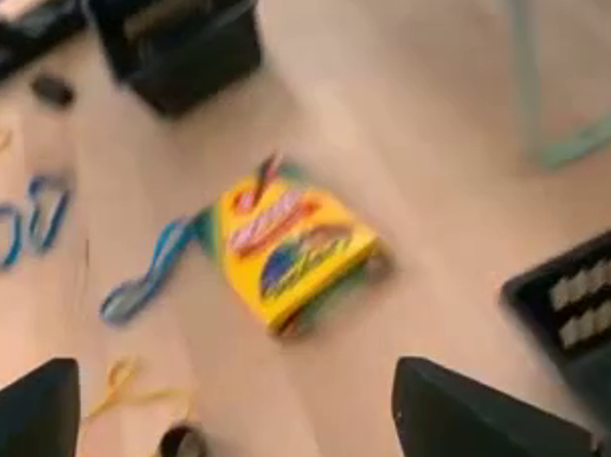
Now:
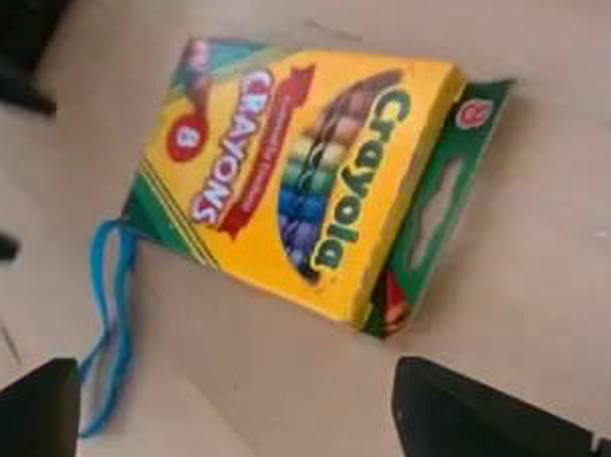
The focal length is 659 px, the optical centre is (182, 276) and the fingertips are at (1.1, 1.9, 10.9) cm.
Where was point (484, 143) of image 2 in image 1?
[368, 282]
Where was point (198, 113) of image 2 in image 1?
[258, 192]
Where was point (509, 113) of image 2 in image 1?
[388, 274]
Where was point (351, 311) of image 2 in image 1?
[273, 322]
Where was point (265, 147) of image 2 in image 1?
[280, 227]
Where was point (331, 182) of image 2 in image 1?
[298, 259]
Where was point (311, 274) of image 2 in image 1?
[264, 296]
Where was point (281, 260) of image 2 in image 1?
[255, 283]
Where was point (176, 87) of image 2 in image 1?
[255, 173]
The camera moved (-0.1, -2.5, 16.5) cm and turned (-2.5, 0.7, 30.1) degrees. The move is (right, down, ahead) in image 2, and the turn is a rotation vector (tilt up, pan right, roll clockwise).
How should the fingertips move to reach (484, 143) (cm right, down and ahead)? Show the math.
In image 1: (368, 282)
Lens distortion: small
With the camera's turn undone = (368, 282) rotated by (2.5, -0.7, -30.1) degrees = (331, 162)
Parallax in x = 331 - 484 = -153 px
Pixels from centre = 331 - 182 = 149 px
Depth = (focal length · move right - pixels from centre · move ahead) / parallax = (659 · (-0.1) - 149 · 16.5) / (-153) = (-65.9 - 2458.5) / (-153) = -2524.4 / (-153) = 16.5 cm
Right of the camera = (x - centre x) · depth / focal length = (484 - 182) · 16.5 / 659 = 7.6 cm
Down from the camera = (y - centre y) · depth / focal length = (143 - 276) · 16.5 / 659 = -3.3 cm
Offset = (right, down, depth) - fingertips = (7.6, -3.3, 16.5) - (1.1, 1.9, 10.9) = (6.5, -5.2, 5.6) cm
Is that point where the fingertips would close? no
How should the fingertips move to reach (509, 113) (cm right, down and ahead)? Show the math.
In image 1: (388, 274)
Lens distortion: small
With the camera's turn undone = (388, 274) rotated by (2.5, -0.7, -30.1) degrees = (344, 145)
Parallax in x = 344 - 509 = -165 px
Pixels from centre = 344 - 182 = 162 px
Depth = (focal length · move right - pixels from centre · move ahead) / parallax = (659 · (-0.1) - 162 · 16.5) / (-165) = (-65.9 - 2673) / (-165) = -2738.9 / (-165) = 16.6 cm
Right of the camera = (x - centre x) · depth / focal length = (509 - 182) · 16.6 / 659 = 8.2 cm
Down from the camera = (y - centre y) · depth / focal length = (113 - 276) · 16.6 / 659 = -4.1 cm
Offset = (right, down, depth) - fingertips = (8.2, -4.1, 16.6) - (1.1, 1.9, 10.9) = (7.1, -6.0, 5.7) cm
Is that point where the fingertips would close? no
